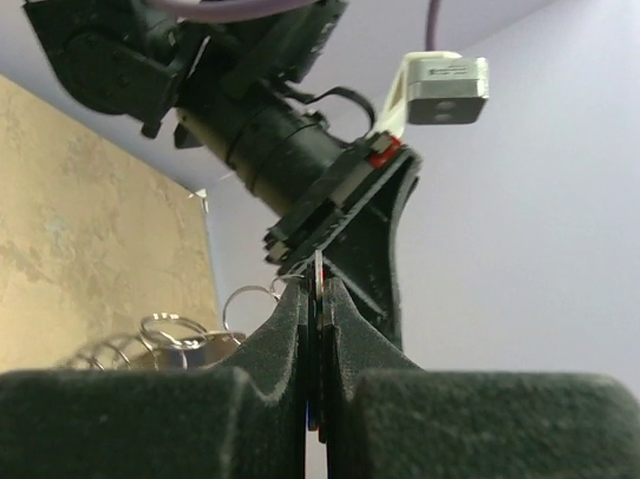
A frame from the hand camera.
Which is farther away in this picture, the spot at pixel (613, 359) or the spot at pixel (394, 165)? The spot at pixel (613, 359) sits farther back.
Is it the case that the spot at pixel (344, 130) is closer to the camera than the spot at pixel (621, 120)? no
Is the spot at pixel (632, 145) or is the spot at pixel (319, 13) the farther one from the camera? It would be the spot at pixel (632, 145).
